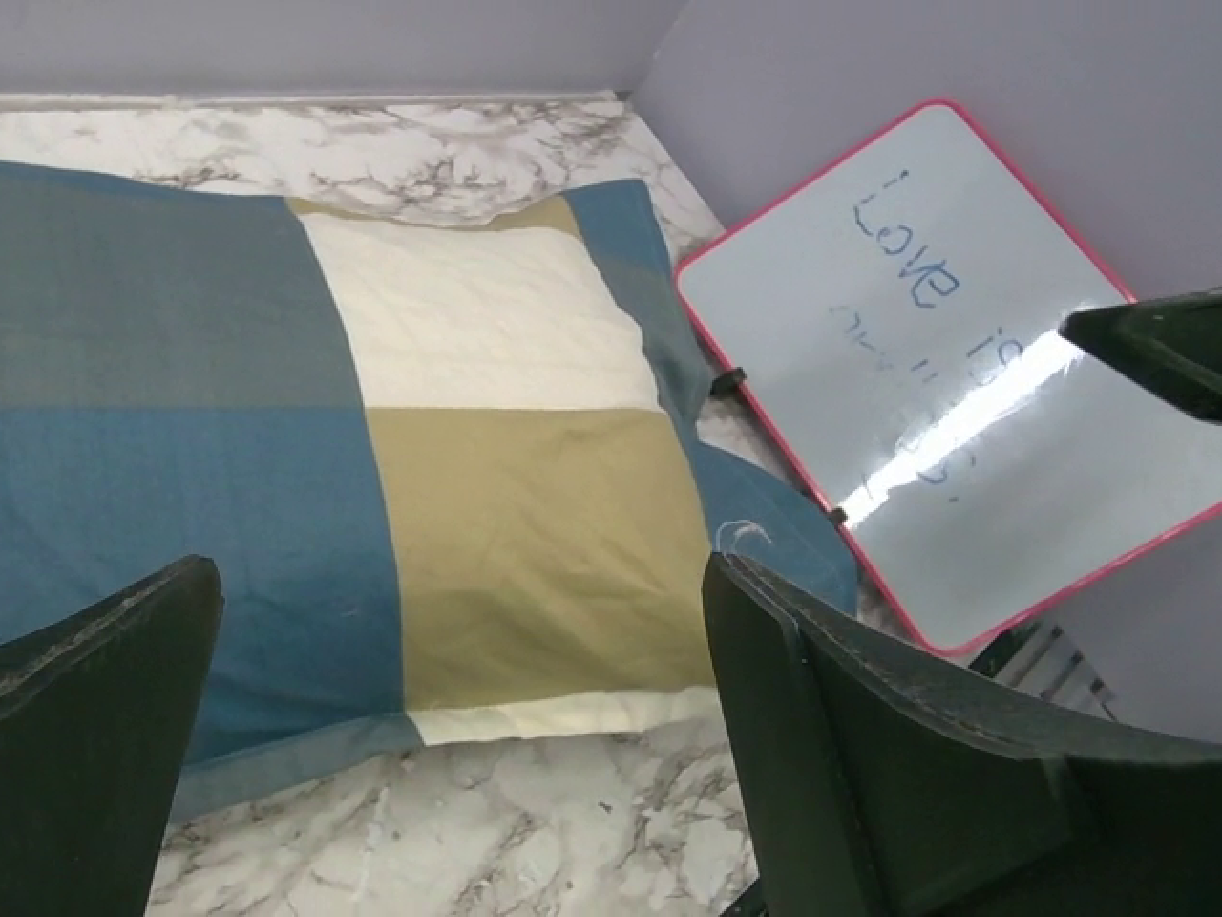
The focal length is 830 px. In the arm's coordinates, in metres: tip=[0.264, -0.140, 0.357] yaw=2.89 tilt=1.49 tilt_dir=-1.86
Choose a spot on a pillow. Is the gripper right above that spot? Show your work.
Pillow: at (56, 377)
Going straight down, the gripper lands at: (200, 871)
Gap right in the image ≈ -0.103 m
Gap up in the image ≈ 0.133 m
Image right, in the arm's axes = (cos(yaw), sin(yaw)) = (cos(2.89), sin(2.89)) = (-0.969, 0.249)
Image up, in the arm's axes = (-sin(yaw), cos(yaw)) = (-0.249, -0.969)
Move = gap right * image right + gap up * image up = -0.103 * (-0.969, 0.249) + 0.133 * (-0.249, -0.969) = (0.067, -0.155) m
New position = tip + move = (0.264, -0.140) + (0.067, -0.155) = (0.331, -0.295) m
Distance to move = sqrt(0.067^2 + (-0.155)^2) = 0.169 m
Lined up (within 0.02 m)? 0.169 >= 0.02, so no
